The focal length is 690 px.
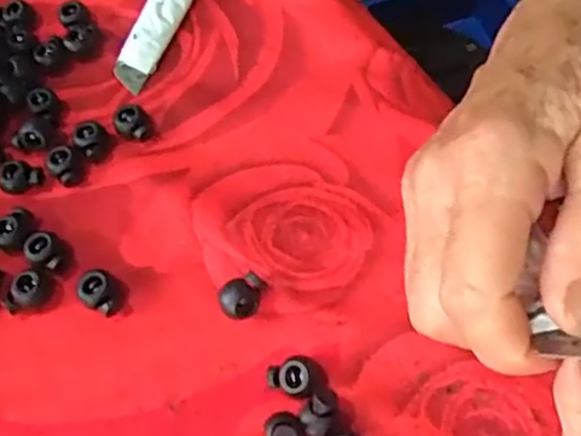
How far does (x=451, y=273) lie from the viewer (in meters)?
0.193

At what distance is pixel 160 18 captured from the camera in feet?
1.113

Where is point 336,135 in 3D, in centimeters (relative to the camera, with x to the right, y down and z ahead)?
(2.0, -3.7, 30.3)

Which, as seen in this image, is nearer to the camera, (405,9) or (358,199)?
(358,199)

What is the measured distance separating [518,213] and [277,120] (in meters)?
0.150

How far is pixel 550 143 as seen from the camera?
0.193m

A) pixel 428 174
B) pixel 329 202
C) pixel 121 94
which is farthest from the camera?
pixel 121 94

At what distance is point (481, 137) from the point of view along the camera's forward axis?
0.191 m

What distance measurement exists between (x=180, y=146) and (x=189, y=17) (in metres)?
0.079

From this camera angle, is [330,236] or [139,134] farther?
[139,134]

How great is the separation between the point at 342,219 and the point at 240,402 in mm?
82

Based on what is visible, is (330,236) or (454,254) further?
(330,236)

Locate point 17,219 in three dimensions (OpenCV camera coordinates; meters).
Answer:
(-0.115, 0.000, 0.289)

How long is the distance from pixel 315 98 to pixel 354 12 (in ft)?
0.192

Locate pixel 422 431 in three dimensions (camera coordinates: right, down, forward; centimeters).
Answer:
(4.7, 7.5, 24.9)

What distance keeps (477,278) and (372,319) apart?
0.086 metres

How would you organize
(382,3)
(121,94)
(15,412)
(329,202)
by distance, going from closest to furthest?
(15,412)
(329,202)
(121,94)
(382,3)

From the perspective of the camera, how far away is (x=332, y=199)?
28.9 centimetres

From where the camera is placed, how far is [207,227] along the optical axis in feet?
0.939

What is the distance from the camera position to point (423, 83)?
313mm

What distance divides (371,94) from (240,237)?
0.091 meters

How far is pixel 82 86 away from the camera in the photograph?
0.332 m

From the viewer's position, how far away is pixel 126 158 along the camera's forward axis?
308 millimetres
